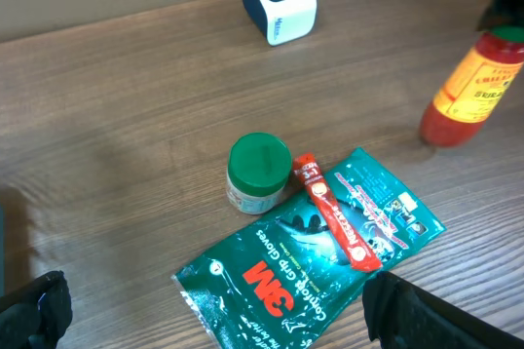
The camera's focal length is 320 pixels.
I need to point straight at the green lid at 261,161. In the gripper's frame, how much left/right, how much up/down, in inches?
Right 1.6 in; down 2.3 in.
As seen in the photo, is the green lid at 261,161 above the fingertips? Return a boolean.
True.
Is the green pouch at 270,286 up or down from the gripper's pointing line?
Down.
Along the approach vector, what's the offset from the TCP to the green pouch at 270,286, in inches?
7.0 in.
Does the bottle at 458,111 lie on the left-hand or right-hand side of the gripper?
Right.
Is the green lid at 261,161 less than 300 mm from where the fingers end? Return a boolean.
True
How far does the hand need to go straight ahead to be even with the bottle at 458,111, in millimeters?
279 mm.
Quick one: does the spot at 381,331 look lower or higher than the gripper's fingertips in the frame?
Lower.
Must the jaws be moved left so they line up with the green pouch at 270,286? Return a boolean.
False
